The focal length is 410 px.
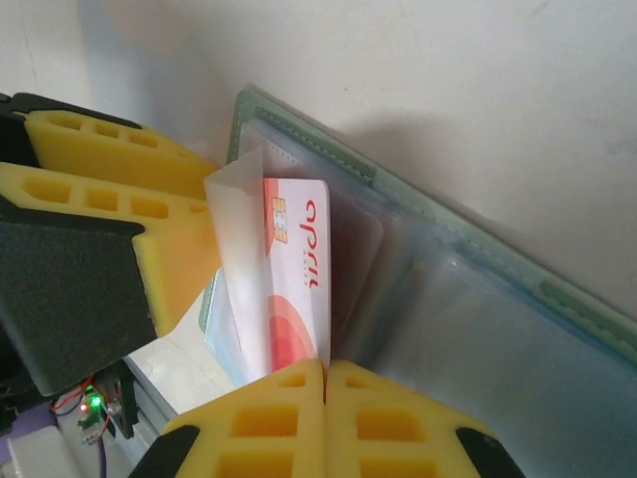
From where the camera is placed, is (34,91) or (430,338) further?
(34,91)

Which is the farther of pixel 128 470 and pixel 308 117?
pixel 128 470

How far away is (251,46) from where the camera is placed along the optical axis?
124 mm

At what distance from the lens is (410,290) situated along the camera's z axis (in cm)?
10.1

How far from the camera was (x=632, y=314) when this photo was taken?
69 millimetres

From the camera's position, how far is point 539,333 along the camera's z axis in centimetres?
8.0

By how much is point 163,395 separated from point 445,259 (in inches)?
9.41

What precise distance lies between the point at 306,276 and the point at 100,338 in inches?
2.35

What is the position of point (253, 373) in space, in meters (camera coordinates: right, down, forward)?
(-0.019, 0.040, 0.121)

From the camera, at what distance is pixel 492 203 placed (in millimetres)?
82

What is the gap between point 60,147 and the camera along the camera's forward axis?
130 millimetres

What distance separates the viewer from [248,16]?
122 millimetres

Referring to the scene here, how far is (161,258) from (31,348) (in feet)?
0.128

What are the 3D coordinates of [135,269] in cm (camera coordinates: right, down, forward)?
(-4.6, 0.8, 10.3)

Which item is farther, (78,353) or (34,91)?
(34,91)

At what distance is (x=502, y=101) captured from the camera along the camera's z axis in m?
0.076

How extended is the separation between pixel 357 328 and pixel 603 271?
0.206 ft

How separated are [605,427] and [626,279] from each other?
2.9 centimetres

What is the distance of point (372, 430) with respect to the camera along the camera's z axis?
0.073 metres

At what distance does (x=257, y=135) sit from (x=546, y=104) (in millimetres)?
86

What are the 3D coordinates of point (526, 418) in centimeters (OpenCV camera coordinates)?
(4.4, 3.8, 8.6)

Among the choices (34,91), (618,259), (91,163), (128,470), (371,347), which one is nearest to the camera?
(618,259)

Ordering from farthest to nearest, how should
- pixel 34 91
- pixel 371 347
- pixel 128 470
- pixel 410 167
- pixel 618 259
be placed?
pixel 128 470, pixel 34 91, pixel 371 347, pixel 410 167, pixel 618 259
